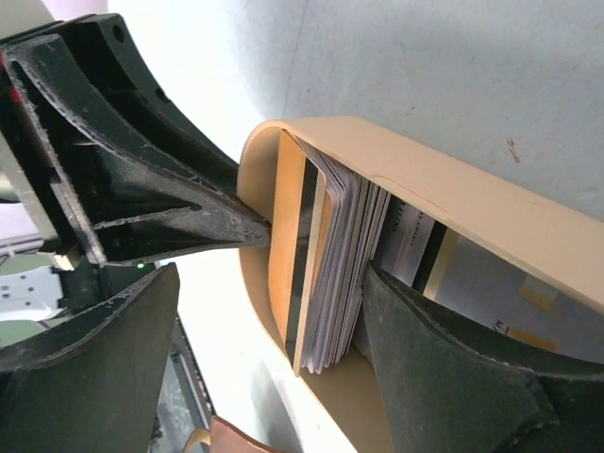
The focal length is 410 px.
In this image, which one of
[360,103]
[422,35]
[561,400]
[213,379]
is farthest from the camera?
[213,379]

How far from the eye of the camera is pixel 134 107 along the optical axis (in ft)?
0.634

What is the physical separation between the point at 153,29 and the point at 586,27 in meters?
0.394

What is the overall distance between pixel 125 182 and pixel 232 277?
0.174m

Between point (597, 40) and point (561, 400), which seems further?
point (597, 40)

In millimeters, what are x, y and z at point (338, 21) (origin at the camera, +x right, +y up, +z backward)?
(15, 88, -175)

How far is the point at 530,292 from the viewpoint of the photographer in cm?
10.9

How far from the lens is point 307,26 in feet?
0.634

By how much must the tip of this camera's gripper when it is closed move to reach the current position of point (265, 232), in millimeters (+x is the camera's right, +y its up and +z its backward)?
(-4, 14, -34)

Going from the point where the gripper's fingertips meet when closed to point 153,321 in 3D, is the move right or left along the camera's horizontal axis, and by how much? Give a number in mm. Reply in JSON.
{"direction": "left", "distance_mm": 30}

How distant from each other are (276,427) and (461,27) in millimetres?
307

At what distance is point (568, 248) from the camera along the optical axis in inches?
3.56

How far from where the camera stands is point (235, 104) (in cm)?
27.4

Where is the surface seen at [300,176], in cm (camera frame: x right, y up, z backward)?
(-0.1, 1.8, -14.9)

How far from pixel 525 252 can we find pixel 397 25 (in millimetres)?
102

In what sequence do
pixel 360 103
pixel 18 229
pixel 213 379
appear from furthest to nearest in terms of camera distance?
pixel 18 229 → pixel 213 379 → pixel 360 103

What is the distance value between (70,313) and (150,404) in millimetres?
517

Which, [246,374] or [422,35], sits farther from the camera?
[246,374]

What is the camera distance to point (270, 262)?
183 mm

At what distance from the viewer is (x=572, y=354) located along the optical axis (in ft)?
0.351

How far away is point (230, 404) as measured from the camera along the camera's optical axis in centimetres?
42.6

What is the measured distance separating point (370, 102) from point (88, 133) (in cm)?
11.6

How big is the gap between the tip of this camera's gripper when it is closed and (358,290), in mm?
35

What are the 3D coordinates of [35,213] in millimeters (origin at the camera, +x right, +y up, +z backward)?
(-124, 6, -179)

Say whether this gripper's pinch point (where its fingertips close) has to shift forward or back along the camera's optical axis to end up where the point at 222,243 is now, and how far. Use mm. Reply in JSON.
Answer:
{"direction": "forward", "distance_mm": 44}

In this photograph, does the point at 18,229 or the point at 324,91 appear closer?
the point at 324,91

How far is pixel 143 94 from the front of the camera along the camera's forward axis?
19.3 centimetres
